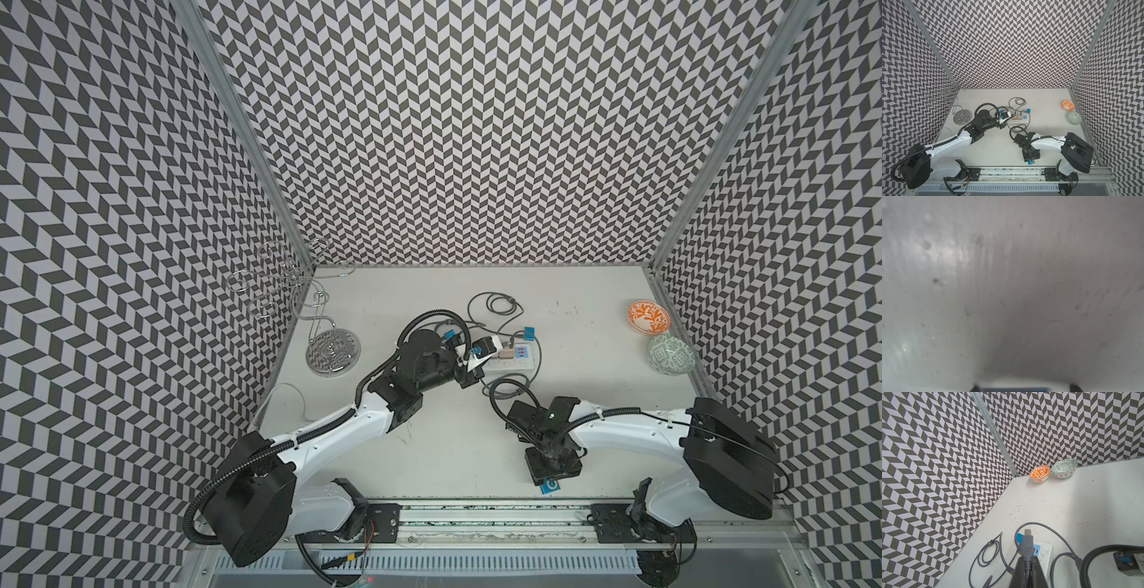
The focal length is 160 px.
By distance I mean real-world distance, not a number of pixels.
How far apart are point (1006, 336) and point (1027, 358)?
0.018m

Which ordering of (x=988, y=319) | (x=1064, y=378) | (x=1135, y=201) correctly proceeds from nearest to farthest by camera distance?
(x=1135, y=201) → (x=988, y=319) → (x=1064, y=378)

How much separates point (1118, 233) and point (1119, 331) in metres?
0.041

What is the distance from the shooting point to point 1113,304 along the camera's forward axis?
60mm

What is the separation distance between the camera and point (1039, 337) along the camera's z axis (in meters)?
0.070

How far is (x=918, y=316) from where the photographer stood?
0.063 m

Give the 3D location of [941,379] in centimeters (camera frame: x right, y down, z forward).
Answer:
(-4.1, 4.6, 8.6)

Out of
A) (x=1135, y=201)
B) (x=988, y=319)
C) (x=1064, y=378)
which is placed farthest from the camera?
(x=1064, y=378)

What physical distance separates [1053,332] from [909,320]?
0.202 ft

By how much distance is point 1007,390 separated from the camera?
8.7cm

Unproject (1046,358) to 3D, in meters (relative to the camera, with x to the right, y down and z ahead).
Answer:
(0.017, 0.031, 0.077)

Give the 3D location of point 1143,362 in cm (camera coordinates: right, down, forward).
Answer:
(7.0, 3.4, 7.9)

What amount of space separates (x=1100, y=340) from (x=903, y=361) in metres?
0.099

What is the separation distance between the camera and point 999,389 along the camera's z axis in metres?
0.088

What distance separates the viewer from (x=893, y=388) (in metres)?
0.091

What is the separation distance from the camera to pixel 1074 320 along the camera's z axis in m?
0.065

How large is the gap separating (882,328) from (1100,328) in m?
0.094

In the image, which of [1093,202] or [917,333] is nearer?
[1093,202]

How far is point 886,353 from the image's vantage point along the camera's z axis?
2.92 inches

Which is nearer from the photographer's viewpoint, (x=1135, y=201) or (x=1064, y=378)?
(x=1135, y=201)

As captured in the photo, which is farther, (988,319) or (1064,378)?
(1064,378)

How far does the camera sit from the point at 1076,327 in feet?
0.220

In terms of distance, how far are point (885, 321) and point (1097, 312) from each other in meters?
0.087
